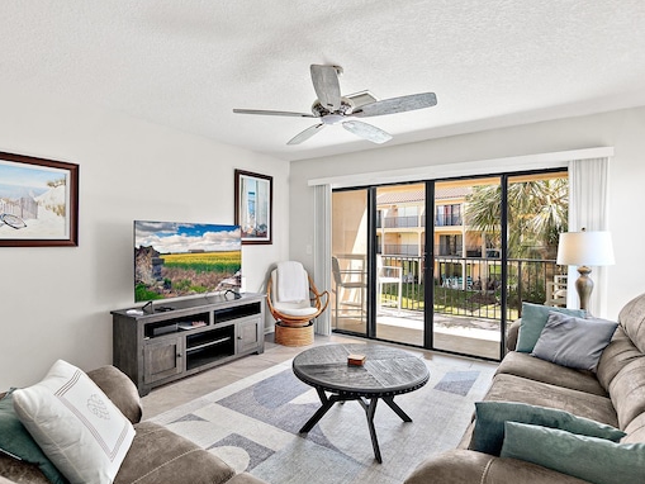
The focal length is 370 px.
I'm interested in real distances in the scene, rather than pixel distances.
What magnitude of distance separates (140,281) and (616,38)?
384 centimetres

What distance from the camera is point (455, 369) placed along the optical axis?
379cm

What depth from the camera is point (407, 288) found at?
487 centimetres

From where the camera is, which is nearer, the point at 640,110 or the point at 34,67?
the point at 34,67

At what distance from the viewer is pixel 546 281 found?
3907mm

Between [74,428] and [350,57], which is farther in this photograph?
[350,57]

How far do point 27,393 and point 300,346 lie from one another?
3.58 m

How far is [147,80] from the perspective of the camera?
107 inches

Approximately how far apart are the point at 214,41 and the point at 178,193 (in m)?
2.13

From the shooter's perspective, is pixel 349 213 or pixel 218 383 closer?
pixel 218 383

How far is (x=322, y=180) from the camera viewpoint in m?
5.09

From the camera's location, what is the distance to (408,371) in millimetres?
2430

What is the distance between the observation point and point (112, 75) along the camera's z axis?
8.62ft

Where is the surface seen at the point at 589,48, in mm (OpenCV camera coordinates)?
(1616, -1171, 2306)

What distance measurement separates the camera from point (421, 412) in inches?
112

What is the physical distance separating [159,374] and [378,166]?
3352 millimetres

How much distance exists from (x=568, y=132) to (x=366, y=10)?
105 inches

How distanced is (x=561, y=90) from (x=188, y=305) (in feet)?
12.4

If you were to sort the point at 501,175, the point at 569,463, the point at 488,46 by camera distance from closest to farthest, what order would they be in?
the point at 569,463
the point at 488,46
the point at 501,175

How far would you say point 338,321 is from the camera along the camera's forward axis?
17.6 feet

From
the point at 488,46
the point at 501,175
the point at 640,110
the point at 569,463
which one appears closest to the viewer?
the point at 569,463

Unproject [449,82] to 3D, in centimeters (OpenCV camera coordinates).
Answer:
(94, -118, 280)

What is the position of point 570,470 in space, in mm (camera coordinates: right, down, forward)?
(716, 661, 1096)
